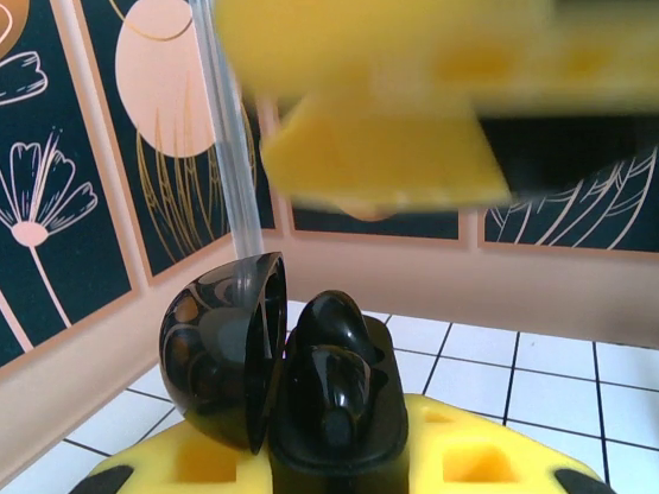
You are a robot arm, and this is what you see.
Camera distance of the glossy black earbud at (330, 367)? Tell me briefly. Depth: 2.6 inches.
From where this photo was taken, how far away is the black charging case at (340, 462)? Tell me briefly. 2.4 inches, roughly.
Which is further off, point (290, 418) or point (93, 190)? Answer in a sentence. The farther one is point (93, 190).
What's the range from the camera to point (38, 493)? Tell me briefly. 20.1 inches from the camera.
